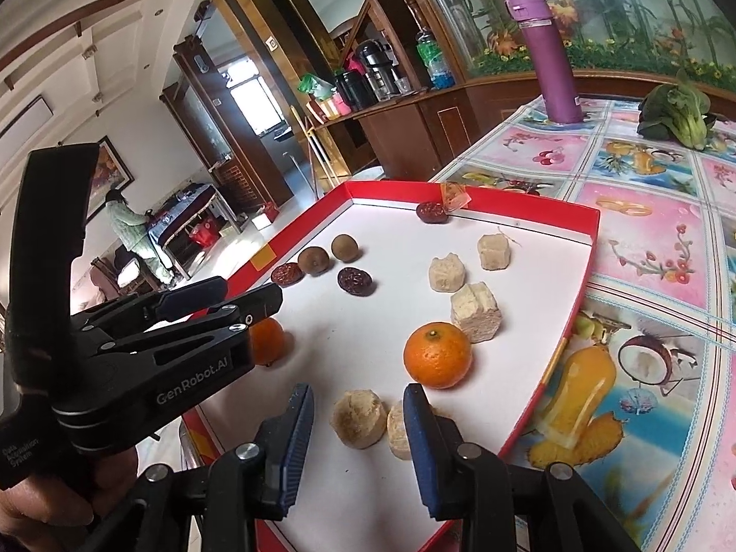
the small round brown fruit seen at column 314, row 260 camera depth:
25.2 centimeters
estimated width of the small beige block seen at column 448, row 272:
2.3 centimeters
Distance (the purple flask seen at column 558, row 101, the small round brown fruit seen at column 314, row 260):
43.9 centimeters
